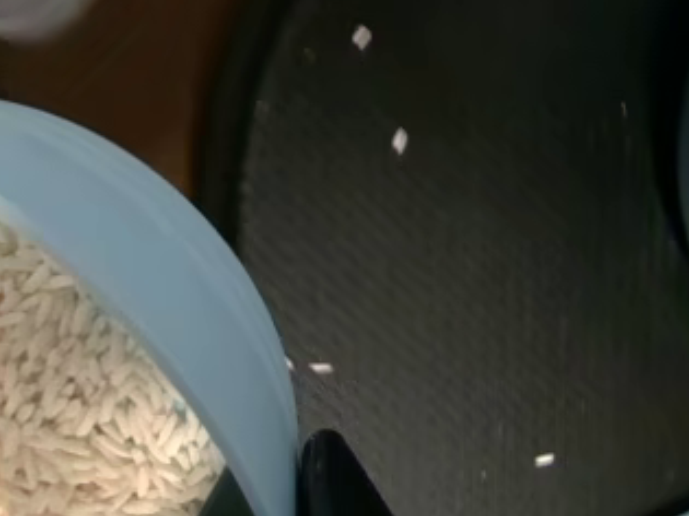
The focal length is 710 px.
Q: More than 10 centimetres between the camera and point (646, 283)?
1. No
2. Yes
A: 2
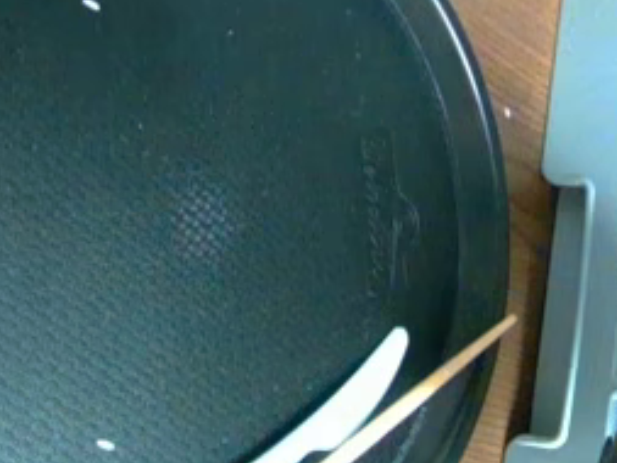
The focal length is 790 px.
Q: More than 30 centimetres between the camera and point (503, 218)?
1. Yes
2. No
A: 1
